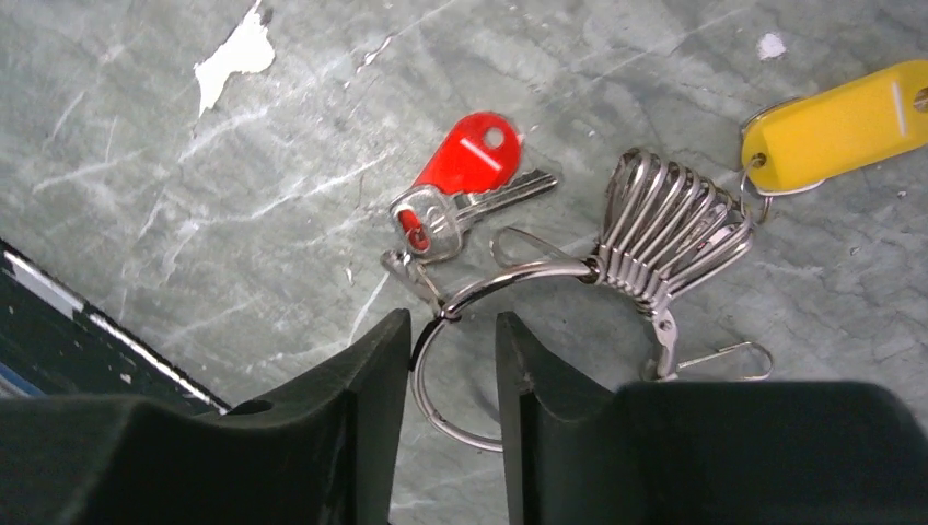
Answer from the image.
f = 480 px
Cropping away the half of the image with the yellow tag @ (x=830, y=133), which half would be kept, left or right? left
Suppose someone exchanges the positions of the yellow tag @ (x=830, y=133) and the red tag @ (x=472, y=166); where would the yellow tag @ (x=830, y=133) sit relative to the red tag @ (x=472, y=166) in the photo, right or left? left
